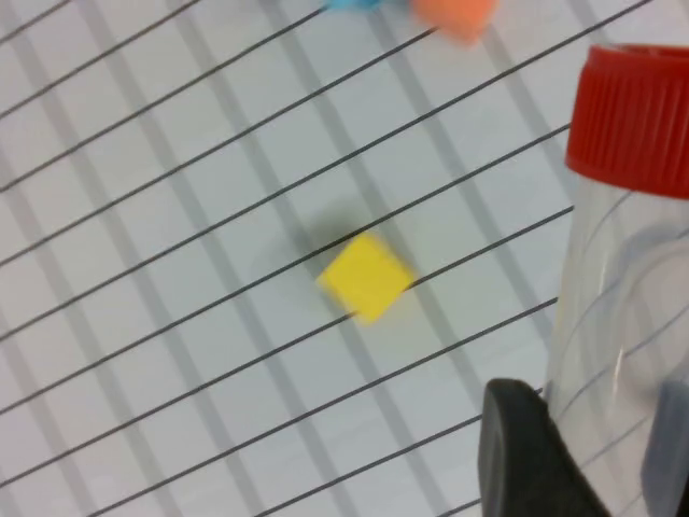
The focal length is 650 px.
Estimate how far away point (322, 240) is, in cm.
36.2
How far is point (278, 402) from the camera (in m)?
0.366
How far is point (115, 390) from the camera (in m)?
0.382
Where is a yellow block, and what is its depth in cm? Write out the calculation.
Position in the image: (367, 277)
Endpoints: (340, 253), (392, 302)
Size in pixels = sqrt((392 - 340)^2 + (302 - 253)^2) = 71 px
Actual size: about 3.6 cm
Depth = focal length * actual size / size in pixels = 650 * 3.6 / 71 = 33.0 cm
